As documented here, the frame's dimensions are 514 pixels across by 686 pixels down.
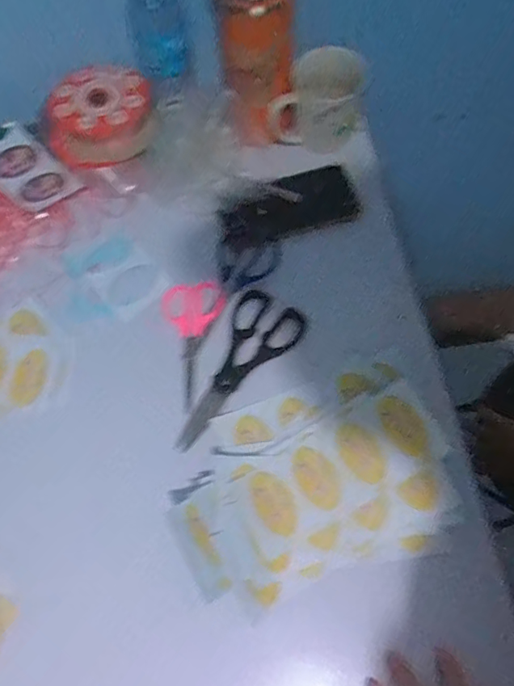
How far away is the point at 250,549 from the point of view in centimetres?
44.8

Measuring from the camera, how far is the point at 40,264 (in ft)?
1.94

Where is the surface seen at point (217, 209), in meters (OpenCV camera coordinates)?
(-0.047, -0.159, 0.605)

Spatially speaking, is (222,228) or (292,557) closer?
(292,557)

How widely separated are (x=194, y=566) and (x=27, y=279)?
1.211 feet

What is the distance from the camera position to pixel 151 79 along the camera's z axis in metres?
0.58

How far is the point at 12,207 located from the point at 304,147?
0.37 meters

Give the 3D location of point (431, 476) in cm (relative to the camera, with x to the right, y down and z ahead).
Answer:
(16.3, 12.5, 47.6)

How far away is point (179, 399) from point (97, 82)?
1.245ft

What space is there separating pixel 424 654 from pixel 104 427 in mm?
365

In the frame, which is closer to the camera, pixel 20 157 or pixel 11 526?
pixel 11 526

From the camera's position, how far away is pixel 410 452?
18.93 inches

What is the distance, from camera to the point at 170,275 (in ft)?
1.92

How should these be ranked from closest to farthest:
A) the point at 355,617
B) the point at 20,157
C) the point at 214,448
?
the point at 355,617 < the point at 214,448 < the point at 20,157

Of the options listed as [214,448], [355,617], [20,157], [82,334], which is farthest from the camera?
[20,157]

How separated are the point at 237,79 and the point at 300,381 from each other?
0.35 m

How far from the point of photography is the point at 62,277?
0.58 m

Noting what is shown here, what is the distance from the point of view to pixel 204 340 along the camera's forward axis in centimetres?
55.3

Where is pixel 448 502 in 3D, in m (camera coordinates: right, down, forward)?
(0.179, 0.149, 0.472)

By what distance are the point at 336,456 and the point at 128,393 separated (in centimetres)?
22.4

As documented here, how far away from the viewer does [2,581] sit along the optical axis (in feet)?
1.54

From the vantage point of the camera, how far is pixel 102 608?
1.524 feet
